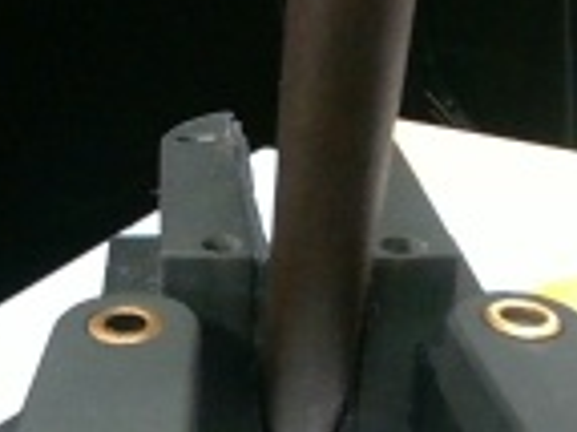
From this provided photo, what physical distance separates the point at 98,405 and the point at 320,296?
0.077 ft

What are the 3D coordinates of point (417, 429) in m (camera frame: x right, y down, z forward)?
(0.012, 0.021, 0.086)

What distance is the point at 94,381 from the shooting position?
0.067 metres

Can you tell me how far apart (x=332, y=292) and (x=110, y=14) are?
4.271 feet

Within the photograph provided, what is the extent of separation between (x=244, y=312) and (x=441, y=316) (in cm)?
1.9

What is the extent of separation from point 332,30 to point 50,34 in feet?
4.186

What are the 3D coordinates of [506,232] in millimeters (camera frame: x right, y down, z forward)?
(114, 8, 478)

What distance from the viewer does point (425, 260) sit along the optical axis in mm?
83

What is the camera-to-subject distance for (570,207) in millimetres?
515

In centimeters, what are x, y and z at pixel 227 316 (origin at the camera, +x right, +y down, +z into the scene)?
(-0.6, 1.0, 8.5)

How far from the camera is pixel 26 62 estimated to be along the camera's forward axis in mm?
1256

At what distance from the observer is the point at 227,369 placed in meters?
0.086

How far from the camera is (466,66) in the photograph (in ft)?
5.007

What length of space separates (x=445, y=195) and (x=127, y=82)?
92.3 centimetres

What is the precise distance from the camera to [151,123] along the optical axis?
1.403 meters

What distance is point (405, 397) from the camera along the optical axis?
0.286 feet

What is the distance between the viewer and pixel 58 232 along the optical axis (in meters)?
1.362
